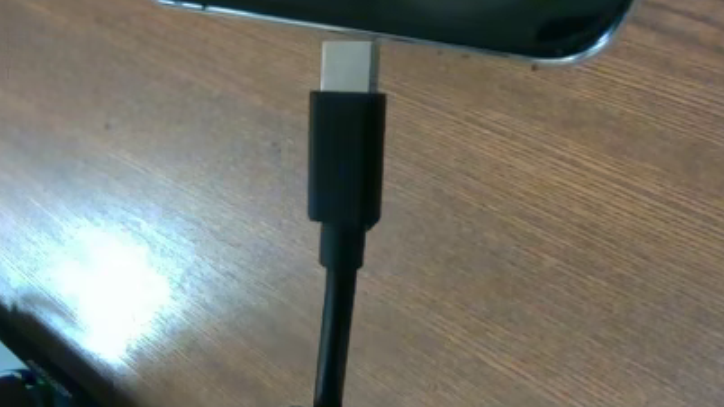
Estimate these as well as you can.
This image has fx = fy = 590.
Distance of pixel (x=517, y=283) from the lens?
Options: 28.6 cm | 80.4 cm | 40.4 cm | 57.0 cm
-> 28.6 cm
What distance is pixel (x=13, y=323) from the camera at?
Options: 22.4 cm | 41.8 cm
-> 41.8 cm
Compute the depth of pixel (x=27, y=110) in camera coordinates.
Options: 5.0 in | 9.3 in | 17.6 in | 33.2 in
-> 17.6 in
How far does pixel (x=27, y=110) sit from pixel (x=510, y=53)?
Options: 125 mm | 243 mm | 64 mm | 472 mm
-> 472 mm
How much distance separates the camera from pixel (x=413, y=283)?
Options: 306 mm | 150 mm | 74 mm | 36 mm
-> 306 mm
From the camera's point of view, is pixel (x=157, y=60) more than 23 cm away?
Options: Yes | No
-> Yes
